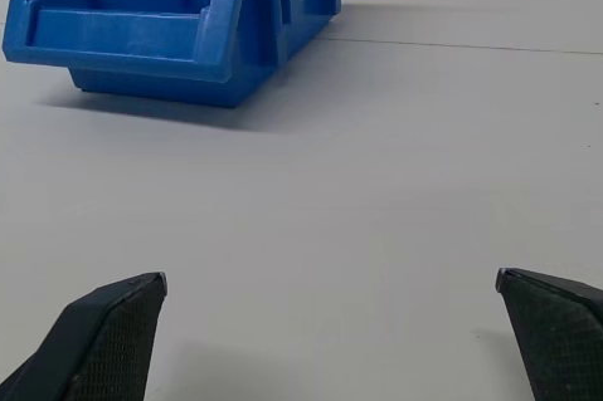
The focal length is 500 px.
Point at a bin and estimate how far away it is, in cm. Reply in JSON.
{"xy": [175, 37], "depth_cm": 19.5}
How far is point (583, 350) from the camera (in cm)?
7.4
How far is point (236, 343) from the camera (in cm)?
11.7
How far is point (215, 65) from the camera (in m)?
0.188
